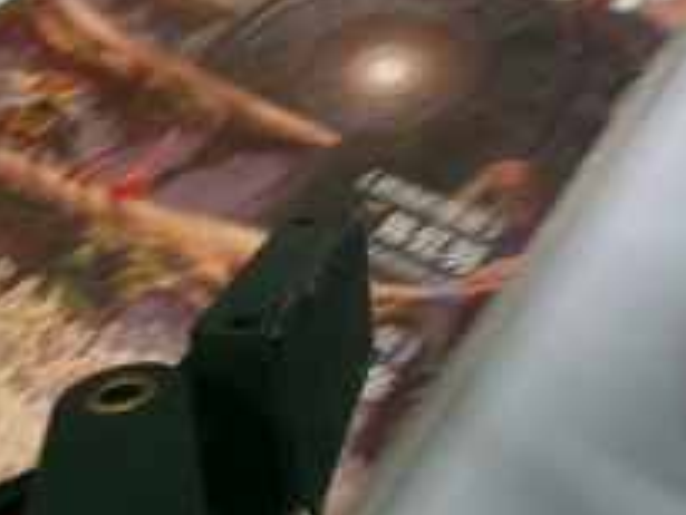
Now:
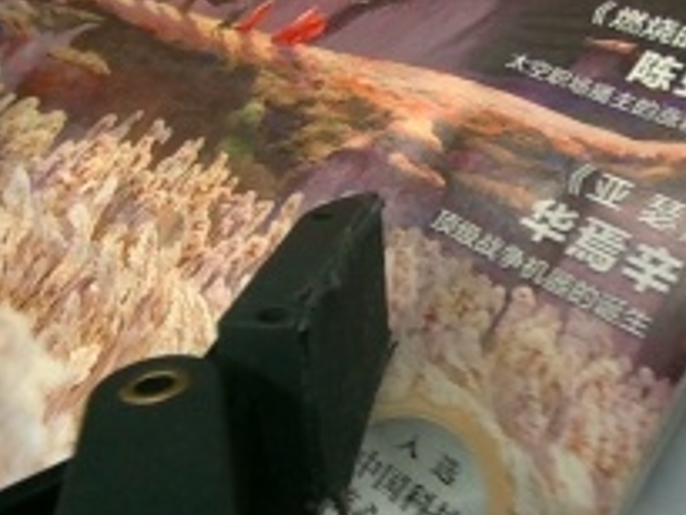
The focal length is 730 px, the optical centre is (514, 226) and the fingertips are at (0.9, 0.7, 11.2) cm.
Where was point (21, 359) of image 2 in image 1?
out of view
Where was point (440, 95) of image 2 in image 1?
[236, 244]
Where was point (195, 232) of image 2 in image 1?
[26, 355]
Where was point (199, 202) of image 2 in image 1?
[32, 330]
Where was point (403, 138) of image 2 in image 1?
[203, 279]
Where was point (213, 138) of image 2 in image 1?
[49, 276]
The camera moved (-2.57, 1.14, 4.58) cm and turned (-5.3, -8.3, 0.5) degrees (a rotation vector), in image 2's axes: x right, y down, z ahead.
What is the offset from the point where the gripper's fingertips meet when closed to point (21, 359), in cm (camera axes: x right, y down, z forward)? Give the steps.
Match in image 1: out of view, so can't triangulate
Estimated depth ≈ 10.9 cm
Right of the camera = (x − centre x) × depth / focal length = (21 − 514) × 10.9 / 730 = -7.4 cm
Down from the camera = (y − centre y) × depth / focal length = (359 − 226) × 10.9 / 730 = 2.0 cm
Offset = (right, down, depth) − fingertips = (-7.4, 2.0, 10.9) − (0.9, 0.7, 11.2) = (-8.3, 1.3, -0.3) cm
Between the fingers? no
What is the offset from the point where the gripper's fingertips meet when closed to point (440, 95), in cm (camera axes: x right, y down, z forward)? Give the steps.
Match in image 1: (236, 244)
Lens distortion: small
With the camera's turn undone = (236, 244) rotated by (5.3, 8.3, -0.5) degrees = (351, 179)
Shift in x = 351 − 440 = -89 px
Pixels from centre = 351 − 514 = -163 px
Depth = (focal length × move right − pixels from centre × move ahead) / shift = (730 × (-2.57) − (-163) × 4.58) / (-89) = (-1876.1 − (-746.54)) / (-89) = -1129.56 / (-89) = 12.7 cm
Right of the camera = (x − centre x) × depth / focal length = (440 − 514) × 12.7 / 730 = -1.3 cm
Down from the camera = (y − centre y) × depth / focal length = (95 − 226) × 12.7 / 730 = -2.3 cm
Offset = (right, down, depth) − fingertips = (-1.3, -2.3, 12.7) − (0.9, 0.7, 11.2) = (-2.2, -3.0, 1.5) cm
Between the fingers? no
